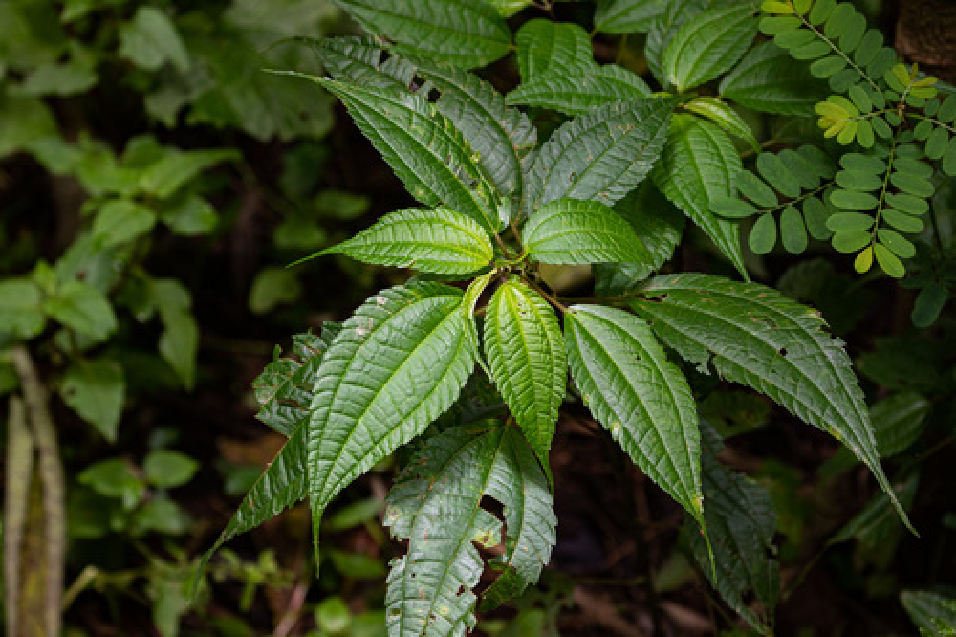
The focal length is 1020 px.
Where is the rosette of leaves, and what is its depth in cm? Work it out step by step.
Location: (519, 331)
Edges: (387, 613), (679, 73)
Size in pixels = sqrt((679 - 387)^2 + (613 - 73)^2) = 614 px
True size ≈ 24.7 cm
Depth = focal length * true size / size in pixels = 1020 * 24.7 / 614 = 41.0 cm
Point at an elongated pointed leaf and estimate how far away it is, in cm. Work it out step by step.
Location: (765, 352)
Edges: (656, 278), (911, 527)
Size in pixels = sqrt((911 - 656)^2 + (527 - 278)^2) = 356 px
True size ≈ 14.2 cm
Depth = focal length * true size / size in pixels = 1020 * 14.2 / 356 = 40.7 cm
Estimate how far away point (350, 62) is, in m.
0.45
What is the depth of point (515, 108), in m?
0.45
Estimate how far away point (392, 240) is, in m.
0.40
